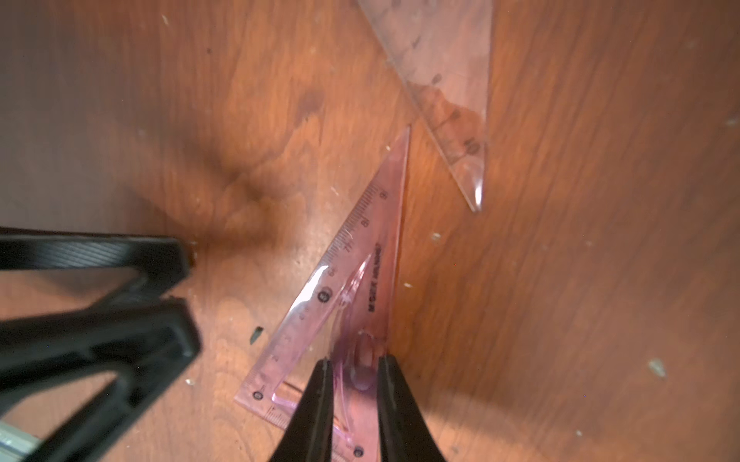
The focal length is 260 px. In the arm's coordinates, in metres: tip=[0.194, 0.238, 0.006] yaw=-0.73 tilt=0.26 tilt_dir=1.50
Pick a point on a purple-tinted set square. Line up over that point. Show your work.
Purple-tinted set square: pixel (371, 216)
Where the gripper would land: (363, 373)
Error right in the image ≈ 0.002 m
Error up in the image ≈ 0.057 m
Image right, in the arm's axes = (cos(yaw), sin(yaw)) = (cos(-0.73), sin(-0.73)) = (0.745, -0.667)
Image up, in the arm's axes = (-sin(yaw), cos(yaw)) = (0.667, 0.745)
Move = error right × image right + error up × image up = 0.002 × (0.745, -0.667) + 0.057 × (0.667, 0.745) = (0.040, 0.041) m
Goal = tip + move = (0.194, 0.238) + (0.040, 0.041) = (0.234, 0.279) m
Distance to move = √(0.040² + 0.041²) = 0.057 m
Lined up already (within 0.02 m)? 0.057 ≥ 0.02, so no
